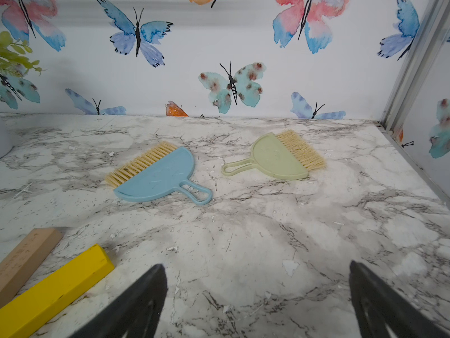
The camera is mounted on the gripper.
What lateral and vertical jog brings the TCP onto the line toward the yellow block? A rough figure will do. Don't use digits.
Left by eighteen centimetres; down by eight centimetres.
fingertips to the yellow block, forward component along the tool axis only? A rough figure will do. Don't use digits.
Four centimetres.
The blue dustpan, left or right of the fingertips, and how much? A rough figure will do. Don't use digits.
Left by fourteen centimetres.
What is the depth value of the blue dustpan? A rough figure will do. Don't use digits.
Twenty-eight centimetres.
